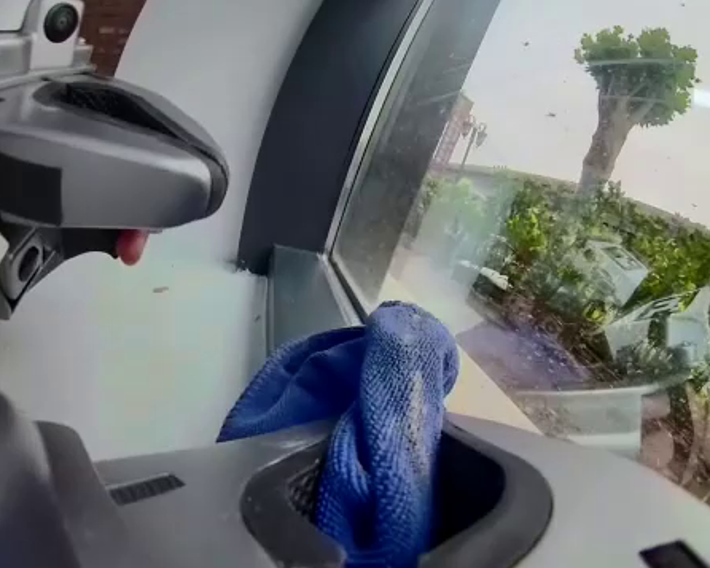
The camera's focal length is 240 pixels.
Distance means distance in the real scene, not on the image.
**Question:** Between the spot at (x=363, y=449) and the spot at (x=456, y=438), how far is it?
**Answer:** ~32 mm

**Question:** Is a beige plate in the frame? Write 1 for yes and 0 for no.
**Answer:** 0

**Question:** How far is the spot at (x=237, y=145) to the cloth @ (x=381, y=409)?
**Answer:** ~365 mm

